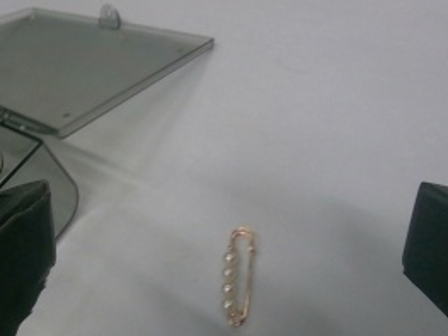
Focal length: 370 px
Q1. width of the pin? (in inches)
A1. 0.5 inches

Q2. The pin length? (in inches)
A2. 1.5 inches

